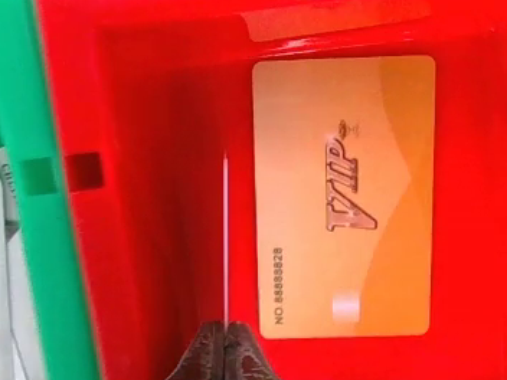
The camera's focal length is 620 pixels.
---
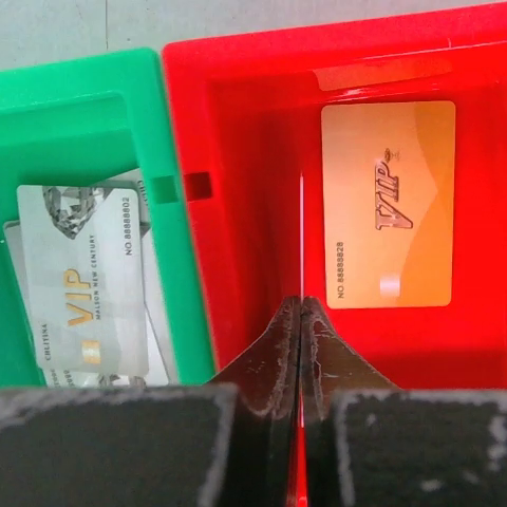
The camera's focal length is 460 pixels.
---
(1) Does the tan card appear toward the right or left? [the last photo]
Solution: Right.
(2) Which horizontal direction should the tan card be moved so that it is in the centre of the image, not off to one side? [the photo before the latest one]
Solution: Left.
